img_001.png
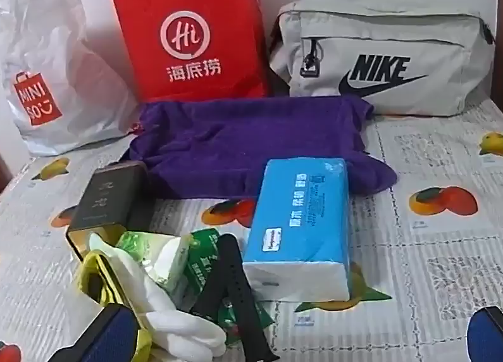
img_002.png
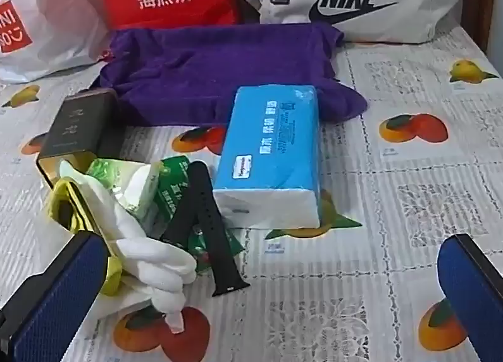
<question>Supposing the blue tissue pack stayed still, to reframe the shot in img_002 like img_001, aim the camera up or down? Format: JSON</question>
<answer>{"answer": "up"}</answer>
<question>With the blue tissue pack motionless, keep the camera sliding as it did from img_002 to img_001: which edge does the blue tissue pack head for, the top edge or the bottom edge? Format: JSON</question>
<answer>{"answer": "the bottom edge"}</answer>
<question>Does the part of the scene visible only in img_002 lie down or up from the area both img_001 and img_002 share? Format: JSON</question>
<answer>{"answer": "down"}</answer>
